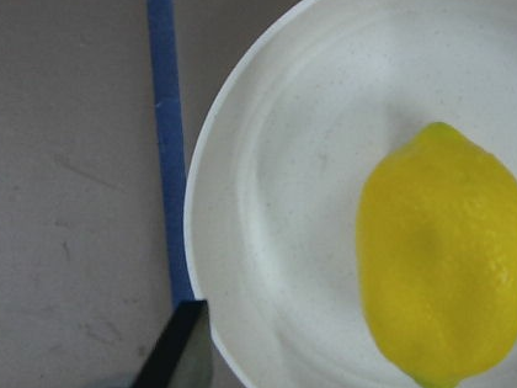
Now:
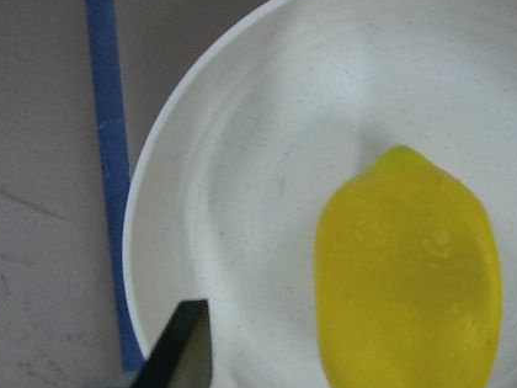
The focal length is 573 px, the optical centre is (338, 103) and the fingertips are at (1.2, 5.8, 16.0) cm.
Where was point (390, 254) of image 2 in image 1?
[433, 216]
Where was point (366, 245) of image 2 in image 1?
[411, 209]
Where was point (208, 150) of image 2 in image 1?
[258, 128]
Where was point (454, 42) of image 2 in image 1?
[485, 28]
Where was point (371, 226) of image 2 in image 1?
[414, 191]
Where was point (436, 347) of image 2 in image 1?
[475, 300]
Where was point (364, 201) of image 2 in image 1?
[407, 170]
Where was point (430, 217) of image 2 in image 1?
[468, 183]
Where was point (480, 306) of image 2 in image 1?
[514, 262]
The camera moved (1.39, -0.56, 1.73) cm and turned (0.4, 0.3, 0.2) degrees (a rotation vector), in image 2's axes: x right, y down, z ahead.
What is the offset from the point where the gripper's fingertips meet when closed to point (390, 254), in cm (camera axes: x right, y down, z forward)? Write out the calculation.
Match in image 1: (433, 216)
Lens distortion: small
Corrected for the turn = (433, 216) rotated by (-0.4, -0.3, -0.2) degrees = (430, 220)
Shift in x = 430 - 390 = 40 px
Pixels from centre = 430 - 338 = 92 px
Depth = (focal length * move right - pixels from centre * move ahead) / shift = (573 * 1.39 - 92 * 1.73) / 40 = (796.47 - 159.16) / 40 = 637.31 / 40 = 15.9 cm
Right of the camera = (x - centre x) * depth / focal length = (390 - 338) * 15.9 / 573 = 1.4 cm
Down from the camera = (y - centre y) * depth / focal length = (254 - 103) * 15.9 / 573 = 4.2 cm
Offset = (right, down, depth) - fingertips = (1.4, 4.2, 15.9) - (1.2, 5.8, 16.0) = (0.2, -1.6, -0.1) cm
Would the fingertips close on that exact spot? maybe
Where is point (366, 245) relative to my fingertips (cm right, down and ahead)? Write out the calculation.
Match in image 1: (411, 209)
Lens distortion: small
Corrected for the turn = (411, 209) rotated by (-0.4, -0.3, -0.2) degrees = (408, 213)
Shift in x = 408 - 366 = 42 px
Pixels from centre = 408 - 338 = 70 px
Depth = (focal length * move right - pixels from centre * move ahead) / shift = (573 * 1.39 - 70 * 1.73) / 42 = (796.47 - 121.1) / 42 = 675.37 / 42 = 16.1 cm
Right of the camera = (x - centre x) * depth / focal length = (366 - 338) * 16.1 / 573 = 0.8 cm
Down from the camera = (y - centre y) * depth / focal length = (245 - 103) * 16.1 / 573 = 4.0 cm
Offset = (right, down, depth) - fingertips = (0.8, 4.0, 16.1) - (1.2, 5.8, 16.0) = (-0.4, -1.8, 0.1) cm
Would the fingertips close on that exact spot? maybe
